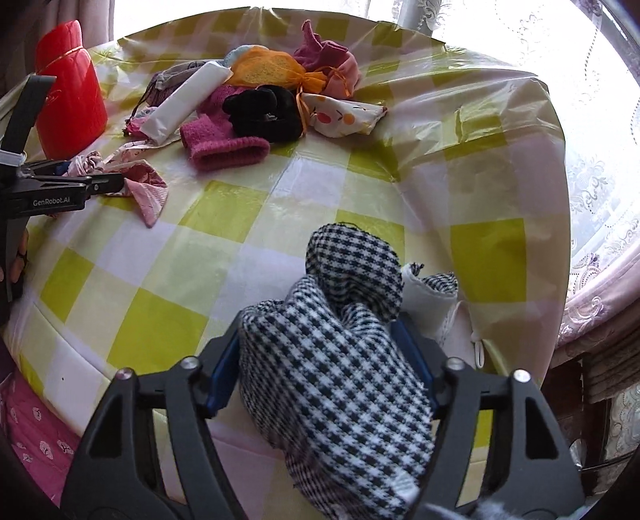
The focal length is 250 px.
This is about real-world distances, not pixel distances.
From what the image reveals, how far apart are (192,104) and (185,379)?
0.307 meters

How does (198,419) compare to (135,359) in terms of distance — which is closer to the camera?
(198,419)

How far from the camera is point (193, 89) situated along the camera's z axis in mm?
235

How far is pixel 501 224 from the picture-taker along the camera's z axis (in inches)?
5.42

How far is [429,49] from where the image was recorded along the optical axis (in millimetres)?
297

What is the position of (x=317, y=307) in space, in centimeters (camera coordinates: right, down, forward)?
(-0.2, 2.1, 8.7)

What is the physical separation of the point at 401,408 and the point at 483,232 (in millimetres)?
138

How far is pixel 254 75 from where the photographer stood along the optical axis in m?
0.264

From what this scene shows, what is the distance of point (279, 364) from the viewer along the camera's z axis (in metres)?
0.073

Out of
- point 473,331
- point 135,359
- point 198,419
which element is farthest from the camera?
point 473,331

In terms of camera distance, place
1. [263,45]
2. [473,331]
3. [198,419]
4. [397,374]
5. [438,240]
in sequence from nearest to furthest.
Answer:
[198,419] → [397,374] → [473,331] → [438,240] → [263,45]

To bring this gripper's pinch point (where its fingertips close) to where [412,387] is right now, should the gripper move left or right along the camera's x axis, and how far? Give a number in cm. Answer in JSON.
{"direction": "right", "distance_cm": 2.8}

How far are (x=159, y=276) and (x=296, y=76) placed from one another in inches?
11.40

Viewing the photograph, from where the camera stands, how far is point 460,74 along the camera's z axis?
18.4cm

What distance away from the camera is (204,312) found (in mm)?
132

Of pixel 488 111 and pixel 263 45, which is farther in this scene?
pixel 263 45

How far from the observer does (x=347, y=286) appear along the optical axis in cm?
10.4

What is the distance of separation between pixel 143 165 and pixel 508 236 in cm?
31.0

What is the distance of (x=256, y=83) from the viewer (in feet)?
0.854

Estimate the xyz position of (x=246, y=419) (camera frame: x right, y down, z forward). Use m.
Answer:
(-0.041, 0.089, 0.101)

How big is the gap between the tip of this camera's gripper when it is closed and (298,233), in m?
0.072

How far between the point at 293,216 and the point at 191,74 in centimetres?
31.6

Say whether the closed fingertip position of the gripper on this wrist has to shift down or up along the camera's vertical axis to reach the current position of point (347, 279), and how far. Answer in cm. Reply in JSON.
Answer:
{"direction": "up", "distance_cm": 2.3}

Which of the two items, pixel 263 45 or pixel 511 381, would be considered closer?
pixel 511 381

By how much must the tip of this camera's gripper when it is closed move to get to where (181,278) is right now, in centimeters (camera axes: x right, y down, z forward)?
(-9.5, -1.7, 1.2)

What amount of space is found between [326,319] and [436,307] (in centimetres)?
6.1

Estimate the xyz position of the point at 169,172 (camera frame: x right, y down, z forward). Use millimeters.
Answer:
(-155, -76, 201)
